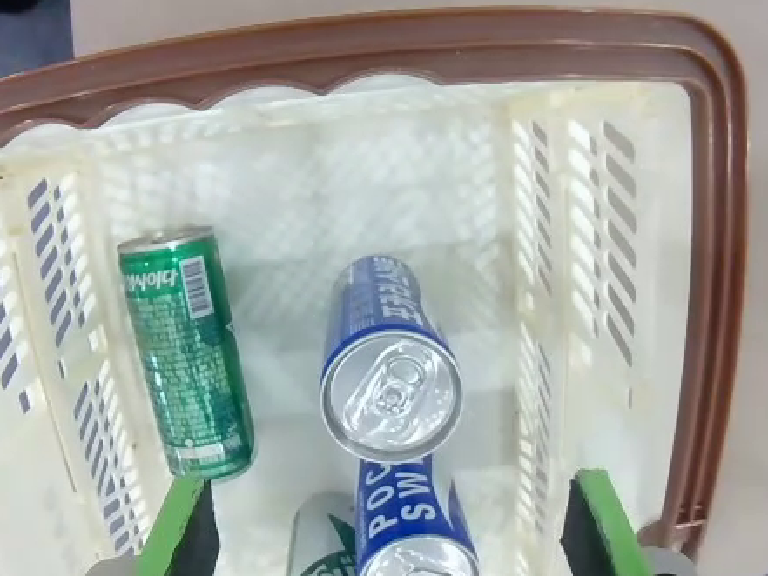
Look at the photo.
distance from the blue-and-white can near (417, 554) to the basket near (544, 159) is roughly 176 millimetres
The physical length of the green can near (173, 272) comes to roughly 130 millimetres.
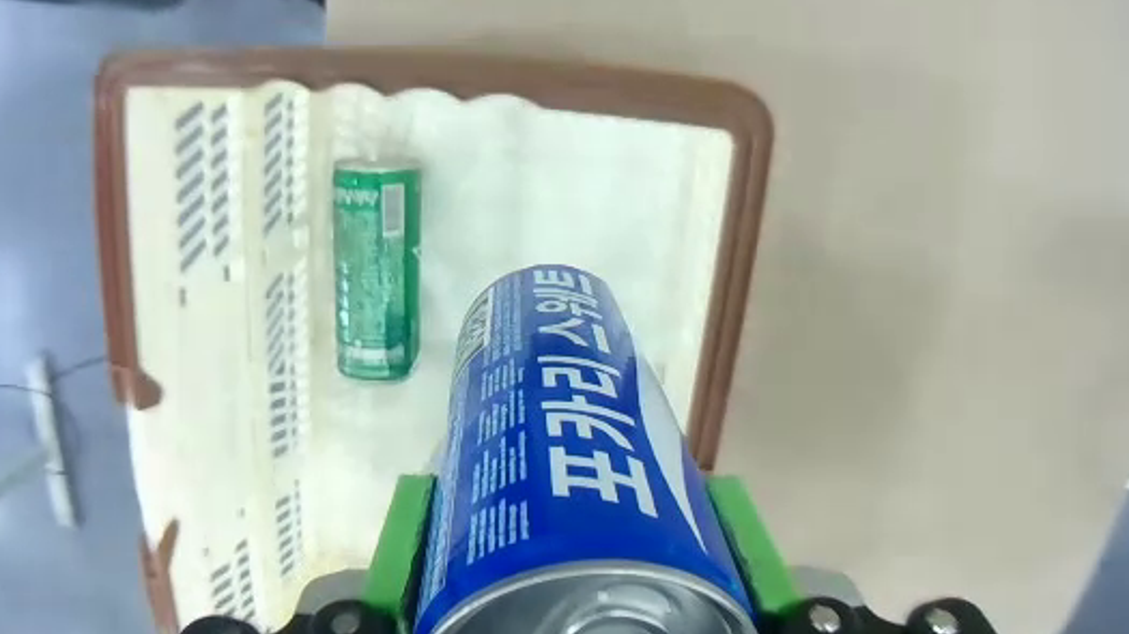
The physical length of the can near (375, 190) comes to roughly 126 millimetres.
